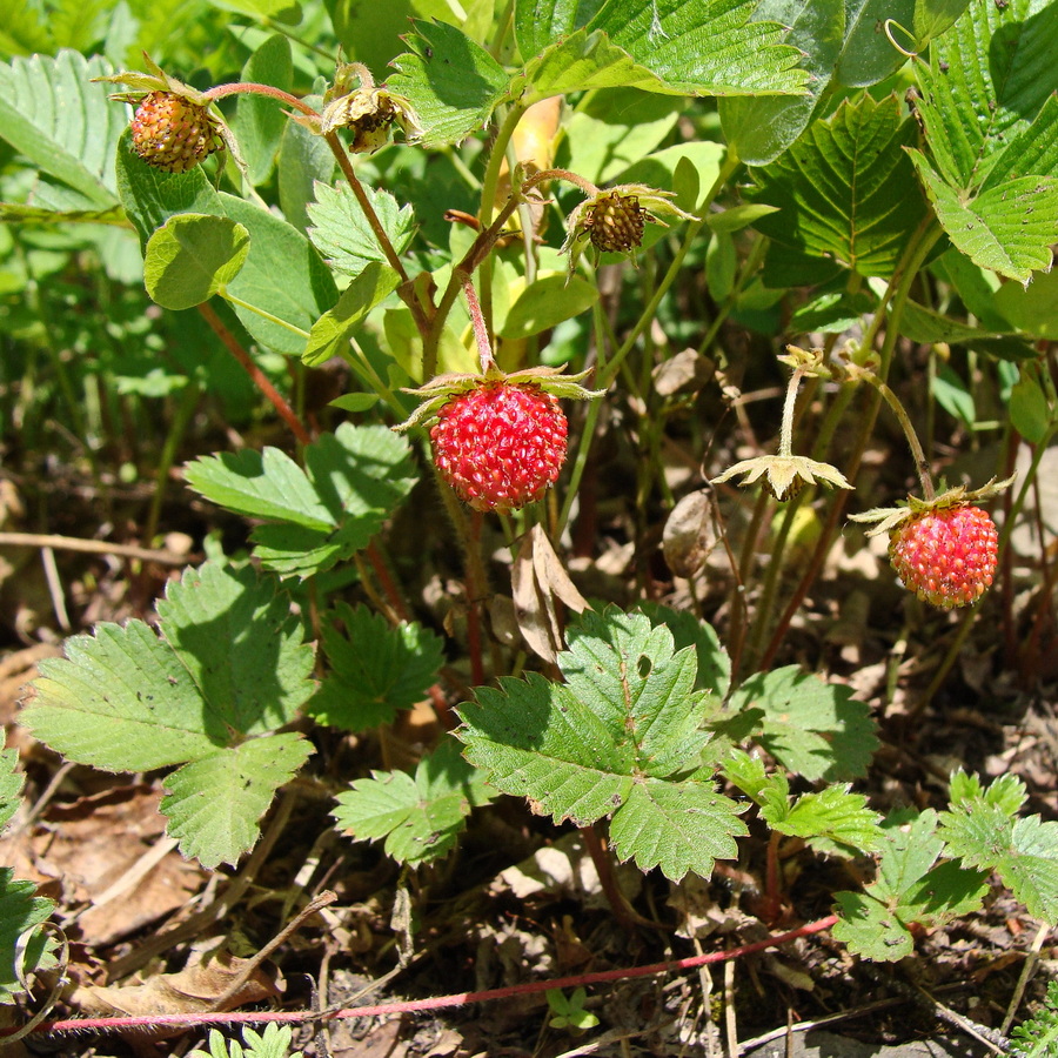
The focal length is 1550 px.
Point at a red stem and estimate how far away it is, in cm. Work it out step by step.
Position in the image: (435, 1003)
Edge pixels: (0, 1032), (835, 921)
Span in the image = √((835 - 0)² + (1032 - 921)²) = 842 px
True span ≈ 8.8 cm
Depth = focal length × true span / span in the image = 1550 × 8.8 / 842 = 16.2 cm
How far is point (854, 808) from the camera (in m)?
0.155
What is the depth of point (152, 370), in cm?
22.9
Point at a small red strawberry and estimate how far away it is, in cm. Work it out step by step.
Position in the image: (497, 432)
Edge pixels: (396, 429), (601, 394)
Span in the image = √((601 - 396)² + (429 - 394)²) = 208 px
True span ≈ 1.9 cm
Depth = focal length × true span / span in the image = 1550 × 1.9 / 208 = 14.2 cm
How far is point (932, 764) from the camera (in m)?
0.189
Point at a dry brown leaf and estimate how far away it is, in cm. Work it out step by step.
Position in the image: (179, 991)
Edge pixels: (71, 1003), (273, 977)
Span in the image = √((273 - 71)² + (1003 - 977)²) = 204 px
True span ≈ 2.2 cm
Depth = focal length × true span / span in the image = 1550 × 2.2 / 204 = 16.7 cm
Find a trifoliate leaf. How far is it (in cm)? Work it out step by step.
Position in the image: (188, 703)
Edge pixels: (31, 729), (310, 682)
Span in the image = √((310 - 31)² + (729 - 682)²) = 283 px
True span ≈ 3.2 cm
Depth = focal length × true span / span in the image = 1550 × 3.2 / 283 = 17.5 cm
